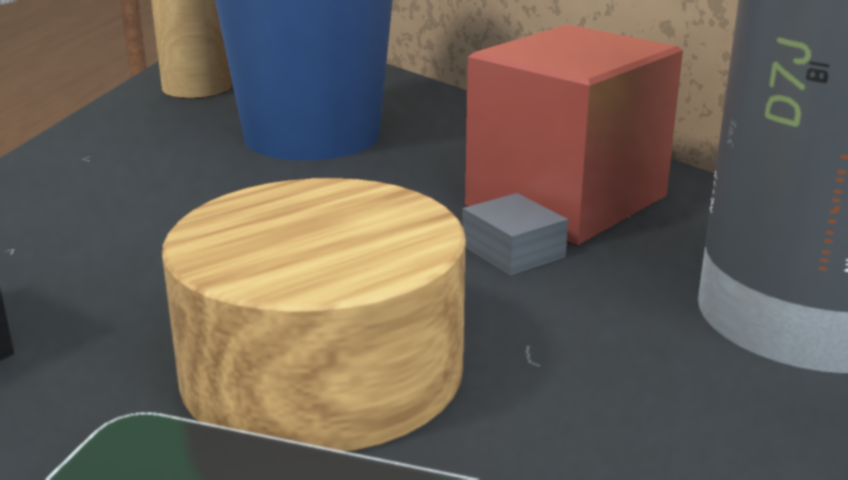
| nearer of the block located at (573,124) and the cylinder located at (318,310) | cylinder |
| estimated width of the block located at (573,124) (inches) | 2.4 |
